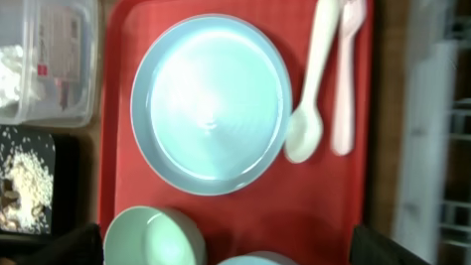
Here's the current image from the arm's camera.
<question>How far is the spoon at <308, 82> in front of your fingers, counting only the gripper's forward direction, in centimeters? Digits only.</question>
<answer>21.2</answer>
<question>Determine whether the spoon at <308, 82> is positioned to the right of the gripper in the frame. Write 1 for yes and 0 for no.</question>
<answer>1</answer>
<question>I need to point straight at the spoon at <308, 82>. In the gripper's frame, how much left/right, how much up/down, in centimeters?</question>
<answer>7.5 to the right and 2.0 down</answer>
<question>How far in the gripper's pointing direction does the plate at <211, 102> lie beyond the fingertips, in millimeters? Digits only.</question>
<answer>253</answer>
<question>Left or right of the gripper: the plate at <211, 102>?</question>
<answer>left</answer>
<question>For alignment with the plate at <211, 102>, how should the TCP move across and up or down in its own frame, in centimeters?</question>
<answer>1.7 to the left and 5.6 down</answer>
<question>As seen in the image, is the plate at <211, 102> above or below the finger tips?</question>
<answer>above</answer>
